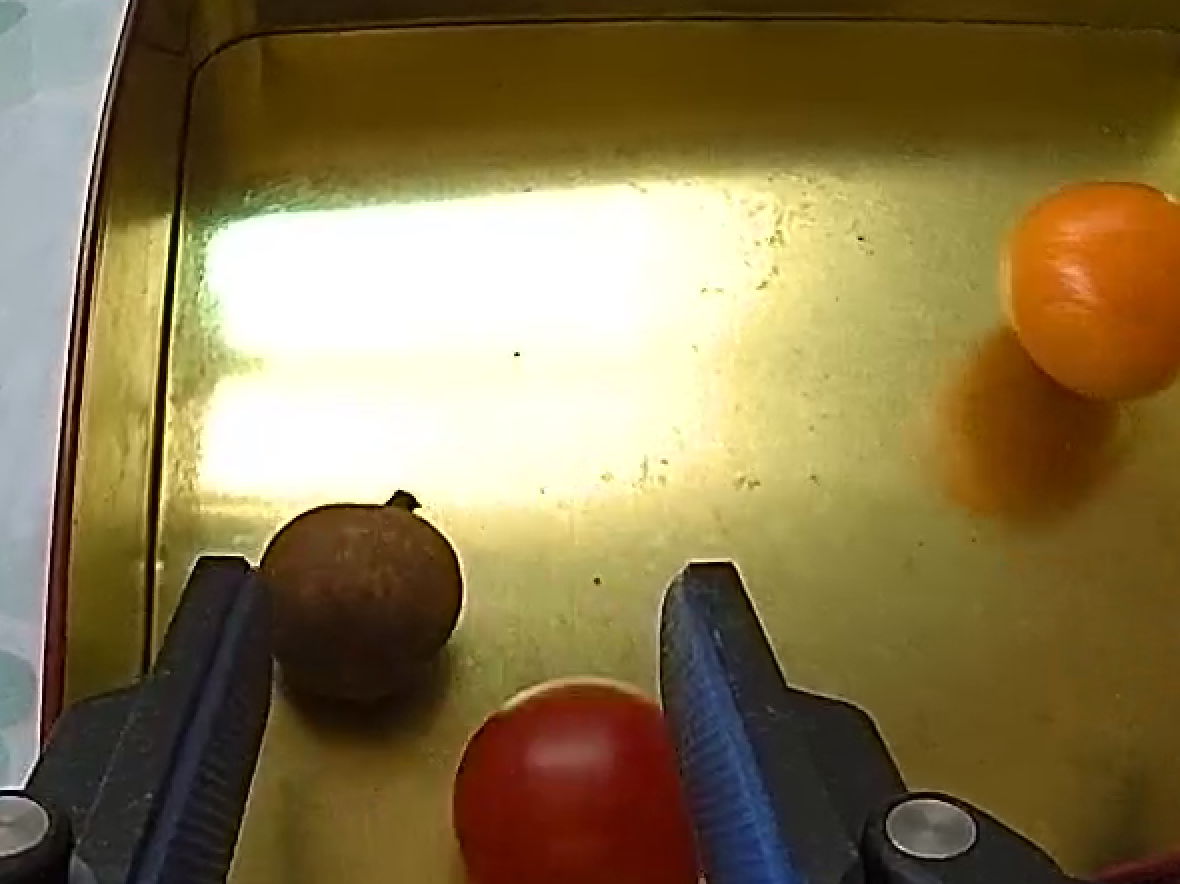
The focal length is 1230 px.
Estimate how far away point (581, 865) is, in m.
0.121
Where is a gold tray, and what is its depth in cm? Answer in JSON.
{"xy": [115, 201], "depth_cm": 14.9}
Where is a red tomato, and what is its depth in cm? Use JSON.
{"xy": [569, 811], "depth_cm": 12.2}
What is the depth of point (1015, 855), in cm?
7.2
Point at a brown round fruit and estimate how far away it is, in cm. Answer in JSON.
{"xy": [365, 599], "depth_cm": 14.7}
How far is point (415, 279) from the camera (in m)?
0.199
